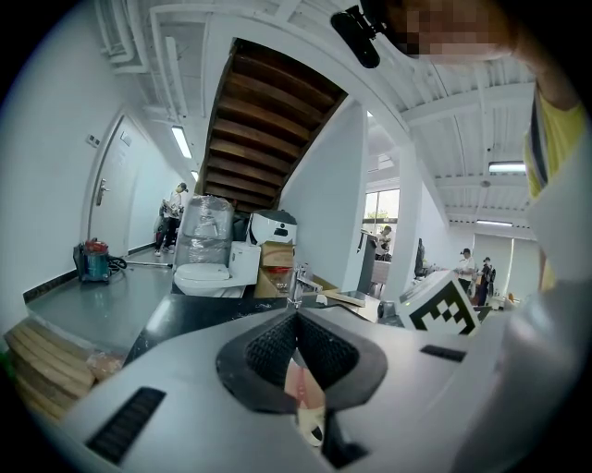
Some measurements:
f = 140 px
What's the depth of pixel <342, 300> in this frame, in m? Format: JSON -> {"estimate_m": 0.68}
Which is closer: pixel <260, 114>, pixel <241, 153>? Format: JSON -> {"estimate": "pixel <260, 114>"}
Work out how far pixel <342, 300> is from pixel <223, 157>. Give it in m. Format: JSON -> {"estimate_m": 2.21}
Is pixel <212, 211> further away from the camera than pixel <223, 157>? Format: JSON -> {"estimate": false}
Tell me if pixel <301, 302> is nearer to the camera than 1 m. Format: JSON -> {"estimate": true}
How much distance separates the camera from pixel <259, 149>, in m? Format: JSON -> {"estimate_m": 1.69}
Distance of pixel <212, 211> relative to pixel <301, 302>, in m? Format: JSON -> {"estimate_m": 1.25}
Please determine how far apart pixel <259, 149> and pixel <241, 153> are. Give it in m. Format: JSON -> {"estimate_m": 0.25}
